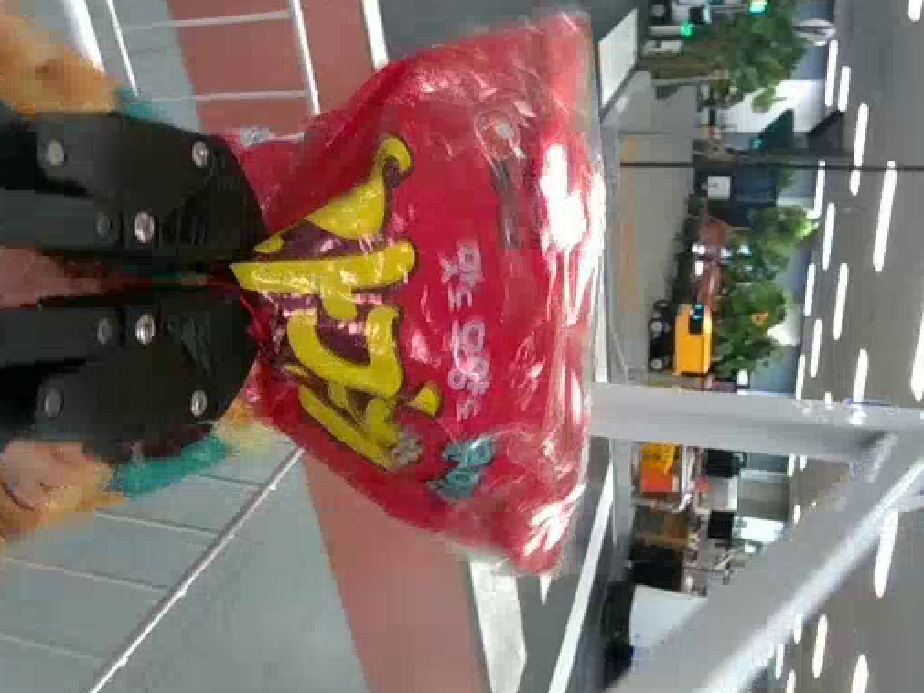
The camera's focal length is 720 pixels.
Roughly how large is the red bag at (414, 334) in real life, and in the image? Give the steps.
True span ≈ 13.1 cm
Edges: (407, 520), (427, 51)
Span in the image = sqrt((427 - 407)^2 + (520 - 51)^2) = 469 px
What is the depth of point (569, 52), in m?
0.21
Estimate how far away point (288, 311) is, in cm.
16.8
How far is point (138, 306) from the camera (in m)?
0.13
